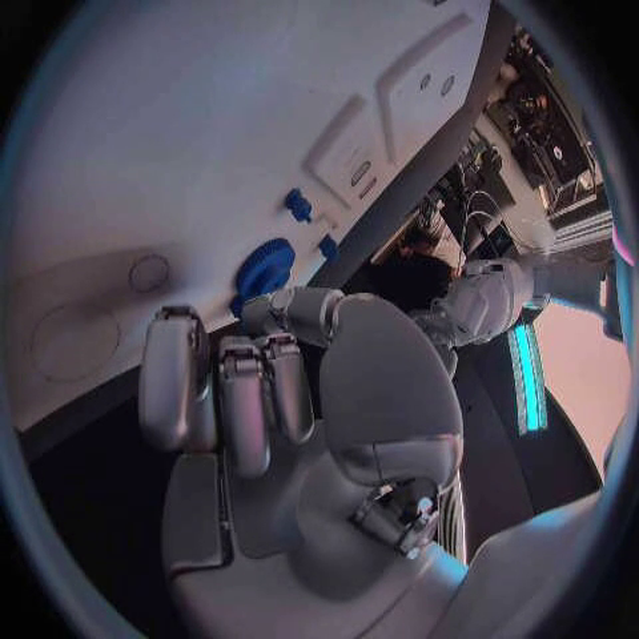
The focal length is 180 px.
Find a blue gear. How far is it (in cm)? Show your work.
Position in the image: (266, 269)
Endpoints: (236, 289), (293, 252)
Size in the image = √((293 − 236)² + (289 − 252)²) = 68 px
Actual size ≈ 5.7 cm
Distance = focal length × actual size ÷ size in the image = 180 × 5.7 ÷ 68 = 15.1 cm
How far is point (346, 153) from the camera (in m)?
0.11
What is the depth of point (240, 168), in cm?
6.9
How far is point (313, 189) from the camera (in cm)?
12.7
